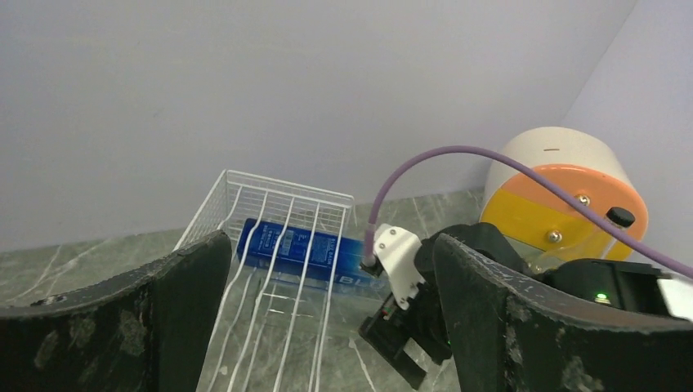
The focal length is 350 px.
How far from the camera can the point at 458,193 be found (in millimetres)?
855

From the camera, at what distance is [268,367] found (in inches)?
18.19

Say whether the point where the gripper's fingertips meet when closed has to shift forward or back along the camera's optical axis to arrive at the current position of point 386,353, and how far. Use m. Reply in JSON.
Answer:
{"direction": "forward", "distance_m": 0.214}

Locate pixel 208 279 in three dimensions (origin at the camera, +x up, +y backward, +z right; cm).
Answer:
(-2.9, -12.4, -4.8)

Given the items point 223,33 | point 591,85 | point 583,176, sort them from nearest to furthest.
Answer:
point 223,33 < point 583,176 < point 591,85

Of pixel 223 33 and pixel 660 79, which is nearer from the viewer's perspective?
pixel 223 33

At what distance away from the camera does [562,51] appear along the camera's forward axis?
70.9cm

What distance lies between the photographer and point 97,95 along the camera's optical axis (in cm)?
45.2

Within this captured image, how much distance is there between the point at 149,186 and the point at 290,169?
0.23 m

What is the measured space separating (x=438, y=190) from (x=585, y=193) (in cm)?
34.2

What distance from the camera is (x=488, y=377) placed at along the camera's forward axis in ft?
0.31

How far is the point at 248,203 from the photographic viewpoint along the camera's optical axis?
57.5 cm

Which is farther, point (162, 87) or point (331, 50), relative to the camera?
point (331, 50)

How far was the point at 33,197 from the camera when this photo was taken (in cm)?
50.1

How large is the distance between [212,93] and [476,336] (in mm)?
502

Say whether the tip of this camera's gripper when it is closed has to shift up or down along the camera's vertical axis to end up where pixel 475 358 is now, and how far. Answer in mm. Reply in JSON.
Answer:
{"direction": "down", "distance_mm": 29}

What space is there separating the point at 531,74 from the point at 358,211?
0.45m

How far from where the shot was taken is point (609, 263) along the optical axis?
271mm

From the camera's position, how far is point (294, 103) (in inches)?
22.18

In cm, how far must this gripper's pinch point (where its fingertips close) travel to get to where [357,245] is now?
41.5

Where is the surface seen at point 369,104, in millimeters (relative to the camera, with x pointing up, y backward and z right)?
(164, -616, 42)

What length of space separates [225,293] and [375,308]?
0.23 metres

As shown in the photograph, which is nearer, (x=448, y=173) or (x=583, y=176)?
(x=583, y=176)

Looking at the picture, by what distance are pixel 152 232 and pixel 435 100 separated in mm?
560

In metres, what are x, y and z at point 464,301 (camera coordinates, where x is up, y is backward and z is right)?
(-0.033, -0.111, 0.037)

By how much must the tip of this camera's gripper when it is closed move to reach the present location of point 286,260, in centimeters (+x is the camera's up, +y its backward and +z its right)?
(-7.6, -38.1, -8.3)

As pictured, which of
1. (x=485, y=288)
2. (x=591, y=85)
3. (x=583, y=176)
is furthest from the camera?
(x=591, y=85)
